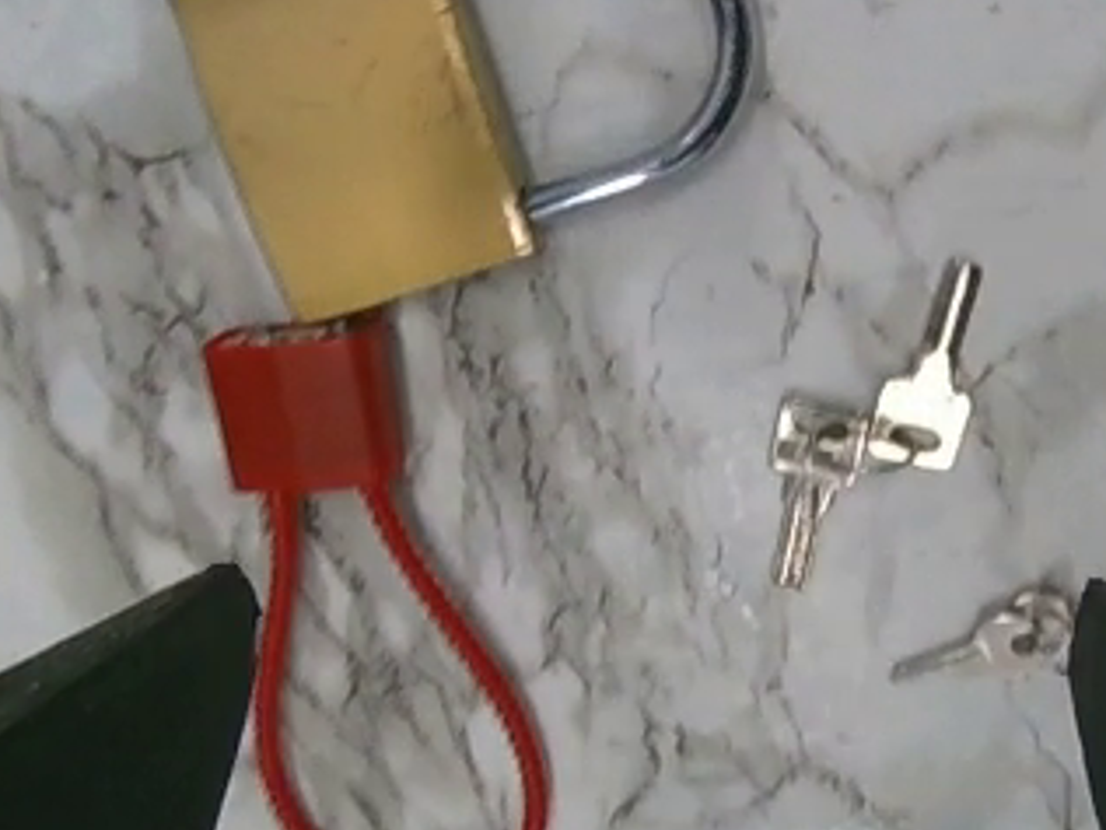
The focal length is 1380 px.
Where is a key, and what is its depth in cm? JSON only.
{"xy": [925, 407], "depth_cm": 27.1}
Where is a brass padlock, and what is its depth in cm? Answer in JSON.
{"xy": [348, 89], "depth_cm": 24.8}
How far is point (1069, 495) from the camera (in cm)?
27.5
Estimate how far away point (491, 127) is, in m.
0.249
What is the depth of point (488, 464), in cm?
28.3
